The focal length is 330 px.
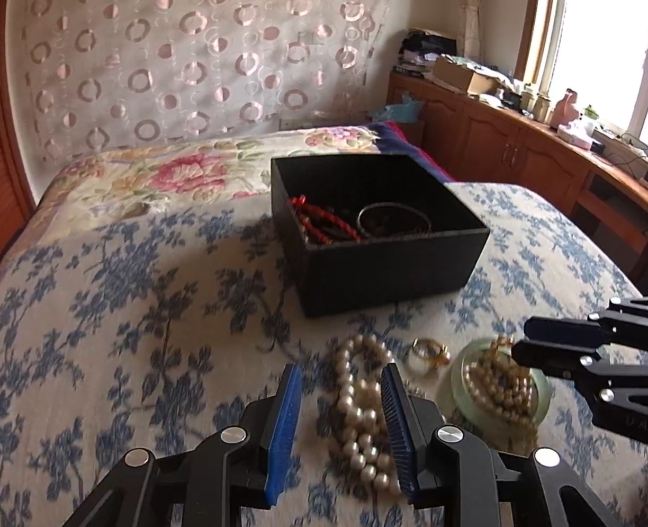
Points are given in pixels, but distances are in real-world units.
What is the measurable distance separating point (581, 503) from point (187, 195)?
1.008 metres

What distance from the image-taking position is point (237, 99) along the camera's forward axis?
1.781 meters

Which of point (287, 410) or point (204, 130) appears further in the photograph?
point (204, 130)

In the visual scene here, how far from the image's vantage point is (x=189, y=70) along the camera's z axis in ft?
5.061

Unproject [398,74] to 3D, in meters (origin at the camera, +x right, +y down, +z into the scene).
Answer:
(0.482, -1.287, 1.899)

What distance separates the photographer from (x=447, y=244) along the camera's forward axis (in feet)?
0.637

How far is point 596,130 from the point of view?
1088 millimetres

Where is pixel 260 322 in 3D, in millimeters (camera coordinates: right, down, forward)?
(-41, 37, 201)

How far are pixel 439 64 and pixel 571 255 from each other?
1.784 meters

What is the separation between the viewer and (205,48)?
4.909ft

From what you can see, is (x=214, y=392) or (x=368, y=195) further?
(x=368, y=195)

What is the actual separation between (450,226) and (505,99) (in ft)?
5.711

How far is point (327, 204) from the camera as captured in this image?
0.944 feet

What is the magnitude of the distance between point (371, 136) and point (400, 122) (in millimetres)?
540

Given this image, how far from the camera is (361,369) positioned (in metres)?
0.179

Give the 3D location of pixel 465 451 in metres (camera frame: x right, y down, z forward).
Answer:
(0.033, 0.044, 0.062)

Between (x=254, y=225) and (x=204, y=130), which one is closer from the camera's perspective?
(x=254, y=225)

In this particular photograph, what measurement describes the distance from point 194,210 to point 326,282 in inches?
7.10

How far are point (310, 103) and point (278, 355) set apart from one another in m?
2.061

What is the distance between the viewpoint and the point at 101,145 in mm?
1579

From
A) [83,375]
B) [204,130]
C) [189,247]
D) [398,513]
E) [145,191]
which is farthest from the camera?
[204,130]

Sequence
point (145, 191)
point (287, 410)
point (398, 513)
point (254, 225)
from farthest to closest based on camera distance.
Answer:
point (145, 191) > point (254, 225) > point (398, 513) > point (287, 410)

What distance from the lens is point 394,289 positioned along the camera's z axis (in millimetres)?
209
